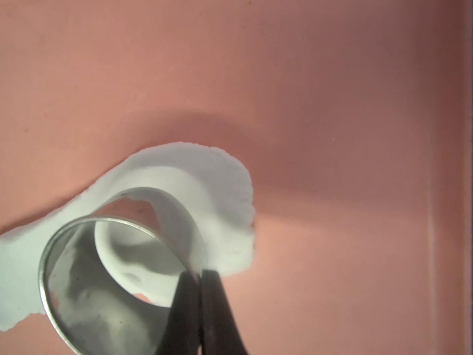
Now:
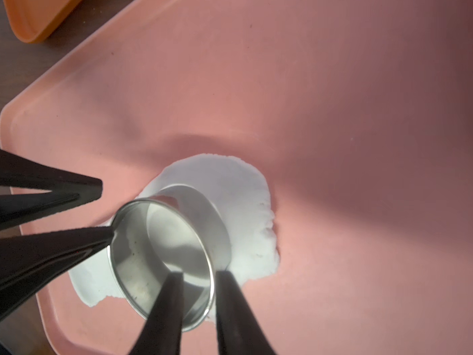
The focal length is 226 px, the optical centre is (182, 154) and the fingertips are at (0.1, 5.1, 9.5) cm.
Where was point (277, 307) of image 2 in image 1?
[246, 299]
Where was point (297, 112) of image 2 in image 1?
[287, 108]
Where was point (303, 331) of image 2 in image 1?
[269, 318]
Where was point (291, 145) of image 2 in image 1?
[277, 140]
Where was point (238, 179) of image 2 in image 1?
[220, 173]
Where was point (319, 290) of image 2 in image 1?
[287, 278]
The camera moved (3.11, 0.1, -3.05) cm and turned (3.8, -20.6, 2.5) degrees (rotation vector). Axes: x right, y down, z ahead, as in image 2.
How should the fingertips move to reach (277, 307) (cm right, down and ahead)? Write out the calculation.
Same point in image 1: (246, 299)
Lens distortion: small
Corrected for the turn = (246, 299) rotated by (-3.8, 20.6, -2.5) degrees = (365, 349)
Disparity in x = 365 - 277 = 88 px
Pixels from centre = 365 - 182 = 183 px
Depth = (focal length · move right - pixels from centre · move ahead) / disparity = (226 · 3.11 - 183 · (-3.05)) / 88 = (702.86 - (-558.15)) / 88 = 1261.01 / 88 = 14.3 cm
Right of the camera ≈ 6.0 cm
Down from the camera ≈ 9.0 cm
From the fingertips = (right, down, depth) - fingertips = (6.0, 9.0, 14.3) - (0.1, 5.1, 9.5) = (5.9, 3.9, 4.8) cm
Is that point where the fingertips would close? no
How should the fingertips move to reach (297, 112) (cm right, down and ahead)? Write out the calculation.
Same point in image 1: (287, 108)
Lens distortion: small
Corrected for the turn = (287, 108) rotated by (-3.8, 20.6, -2.5) degrees = (407, 105)
Disparity in x = 407 - 297 = 110 px
Pixels from centre = 407 - 182 = 225 px
Depth = (focal length · move right - pixels from centre · move ahead) / disparity = (226 · 3.11 - 225 · (-3.05)) / 110 = (702.86 - (-686.25)) / 110 = 1389.11 / 110 = 12.6 cm
Right of the camera = (x - centre x) · depth / focal length = (297 - 182) · 12.6 / 226 = 6.4 cm
Down from the camera = (y - centre y) · depth / focal length = (112 - 154) · 12.6 / 226 = -2.3 cm
From the fingertips = (right, down, depth) - fingertips = (6.4, -2.3, 12.6) - (0.1, 5.1, 9.5) = (6.3, -7.4, 3.1) cm
Is that point where the fingertips would close? no
